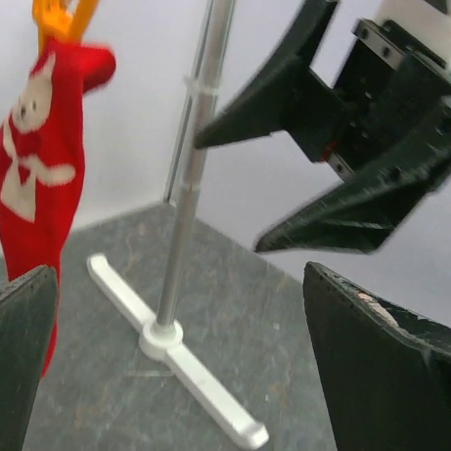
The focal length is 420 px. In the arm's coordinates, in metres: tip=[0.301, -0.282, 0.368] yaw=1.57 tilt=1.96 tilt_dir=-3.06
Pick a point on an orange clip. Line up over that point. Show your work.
Orange clip: at (61, 24)
Going straight down, the gripper lands: below the picture
Gap right in the picture ≈ -0.069 m
Gap up in the picture ≈ 0.095 m
Picture right, in the arm's axes = (cos(yaw), sin(yaw)) = (cos(1.57), sin(1.57)) = (0.001, 1.000)
Picture up, in the arm's axes = (-sin(yaw), cos(yaw)) = (-1.000, 0.001)
Move = gap right · picture right + gap up · picture up = -0.069 · (0.001, 1.000) + 0.095 · (-1.000, 0.001) = (-0.095, -0.069) m
Goal = tip + move = (0.301, -0.282) + (-0.095, -0.069) = (0.206, -0.351) m
Distance to move = √((-0.095)² + (-0.069)²) = 0.117 m
Lined up to begin with (within 0.02 m)? 0.117 ≥ 0.02, so no
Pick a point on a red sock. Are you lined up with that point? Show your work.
Red sock: at (38, 147)
Going straight down, the gripper lands: below the picture
Gap right in the picture ≈ -0.071 m
Gap up in the picture ≈ 0.072 m
Picture right, in the arm's axes = (cos(yaw), sin(yaw)) = (cos(1.57), sin(1.57)) = (0.001, 1.000)
Picture up, in the arm's axes = (-sin(yaw), cos(yaw)) = (-1.000, 0.001)
Move = gap right · picture right + gap up · picture up = -0.071 · (0.001, 1.000) + 0.072 · (-1.000, 0.001) = (-0.072, -0.071) m
Goal = tip + move = (0.301, -0.282) + (-0.072, -0.071) = (0.229, -0.353) m
Distance to move = √((-0.072)² + (-0.071)²) = 0.101 m
Lined up (within 0.02 m)? 0.101 ≥ 0.02, so no
